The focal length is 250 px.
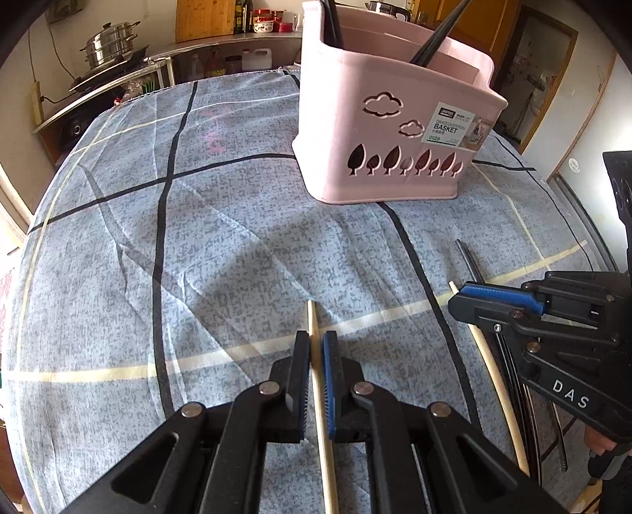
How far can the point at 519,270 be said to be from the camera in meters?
0.167

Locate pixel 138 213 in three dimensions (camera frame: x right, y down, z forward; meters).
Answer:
(-0.133, -0.035, 0.153)

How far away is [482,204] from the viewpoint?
8.07 inches

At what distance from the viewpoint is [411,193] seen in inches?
7.56

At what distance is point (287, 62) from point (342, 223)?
1.469 m

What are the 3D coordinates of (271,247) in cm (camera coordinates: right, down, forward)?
(-2.7, -0.6, 14.8)

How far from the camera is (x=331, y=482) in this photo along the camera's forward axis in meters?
0.080

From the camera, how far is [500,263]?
0.550 feet

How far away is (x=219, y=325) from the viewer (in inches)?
4.66

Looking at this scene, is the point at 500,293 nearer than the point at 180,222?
Yes

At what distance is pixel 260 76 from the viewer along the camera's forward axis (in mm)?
336

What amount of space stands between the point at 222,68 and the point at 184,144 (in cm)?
121.2

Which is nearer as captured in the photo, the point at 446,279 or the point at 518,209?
the point at 446,279

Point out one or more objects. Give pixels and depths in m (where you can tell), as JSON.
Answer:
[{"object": "pink chopstick basket", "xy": [395, 129], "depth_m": 0.139}, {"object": "steel pot", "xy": [110, 45]}, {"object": "wooden chopstick", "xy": [312, 315], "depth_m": 0.128}]

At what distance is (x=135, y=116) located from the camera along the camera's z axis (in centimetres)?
25.6

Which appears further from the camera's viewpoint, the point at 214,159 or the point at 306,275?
the point at 214,159

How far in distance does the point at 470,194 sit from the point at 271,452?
0.861 feet

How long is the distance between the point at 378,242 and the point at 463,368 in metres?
0.097
